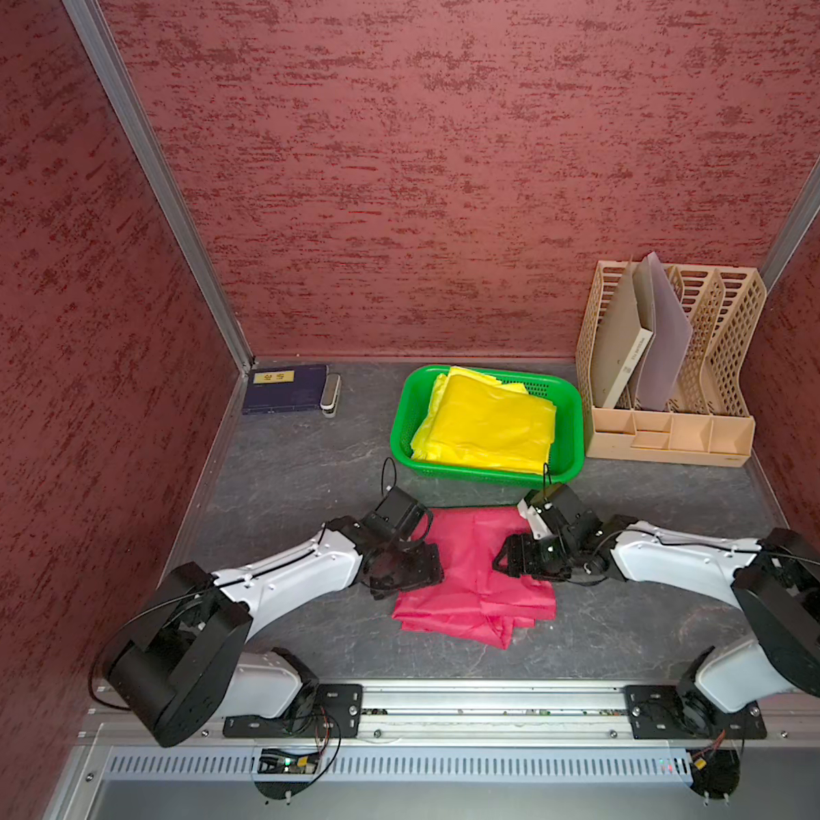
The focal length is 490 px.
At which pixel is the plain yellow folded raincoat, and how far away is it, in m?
(474, 419), 1.020 m
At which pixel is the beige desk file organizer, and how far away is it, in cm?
(710, 421), 101.0 cm
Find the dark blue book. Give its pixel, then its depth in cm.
(286, 388), 115.3 cm
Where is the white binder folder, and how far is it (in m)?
(615, 363), 0.967 m
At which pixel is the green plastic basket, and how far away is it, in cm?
(553, 385), 106.5 cm
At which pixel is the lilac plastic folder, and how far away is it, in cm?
(671, 336), 95.0 cm
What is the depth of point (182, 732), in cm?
43.0
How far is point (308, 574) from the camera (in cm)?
53.9
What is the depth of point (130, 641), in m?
0.441
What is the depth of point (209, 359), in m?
1.125
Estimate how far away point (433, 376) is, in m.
1.081
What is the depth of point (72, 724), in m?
0.719
